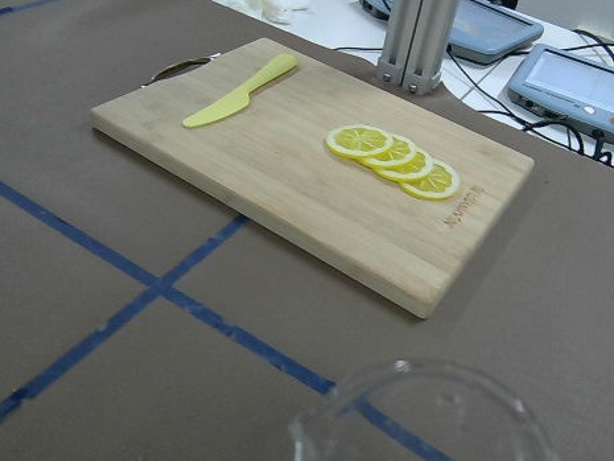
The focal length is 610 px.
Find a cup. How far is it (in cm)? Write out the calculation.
Pixel: (409, 435)
Edges: (292, 435), (545, 435)
Size in the image = 545 − 292 = 253 px
Physical size ≈ 15.1 cm
Distance from the camera = focal length × physical size ÷ size in the image = 610 × 15.1 ÷ 253 = 36.4 cm
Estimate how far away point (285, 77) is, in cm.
62.0
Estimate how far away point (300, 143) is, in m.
0.534
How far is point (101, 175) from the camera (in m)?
0.479
